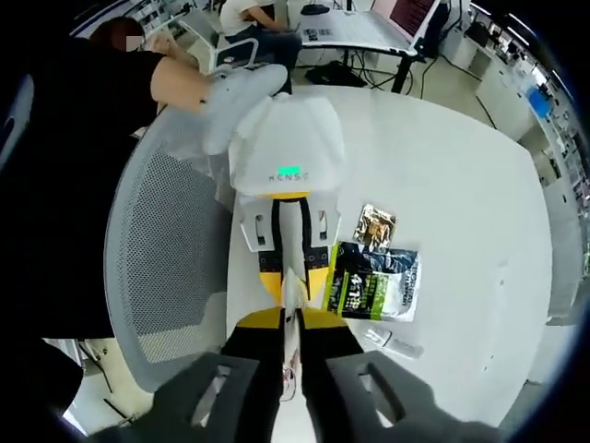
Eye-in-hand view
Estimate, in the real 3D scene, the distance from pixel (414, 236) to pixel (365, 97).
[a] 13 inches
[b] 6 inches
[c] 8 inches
[a] 13 inches
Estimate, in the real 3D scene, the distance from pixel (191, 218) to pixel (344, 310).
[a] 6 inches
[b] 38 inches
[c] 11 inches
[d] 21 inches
[c] 11 inches
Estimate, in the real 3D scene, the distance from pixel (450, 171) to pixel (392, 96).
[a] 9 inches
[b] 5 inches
[a] 9 inches
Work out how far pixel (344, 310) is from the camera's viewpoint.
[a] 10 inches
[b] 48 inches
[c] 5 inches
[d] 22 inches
[a] 10 inches
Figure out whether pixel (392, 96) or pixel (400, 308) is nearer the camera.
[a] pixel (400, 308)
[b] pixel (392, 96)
[a] pixel (400, 308)
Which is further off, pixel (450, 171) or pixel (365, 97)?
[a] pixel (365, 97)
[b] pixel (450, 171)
[a] pixel (365, 97)
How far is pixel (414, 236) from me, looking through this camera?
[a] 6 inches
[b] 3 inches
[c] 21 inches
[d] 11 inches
[d] 11 inches
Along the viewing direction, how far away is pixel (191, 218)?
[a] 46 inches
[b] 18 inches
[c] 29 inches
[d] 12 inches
[d] 12 inches
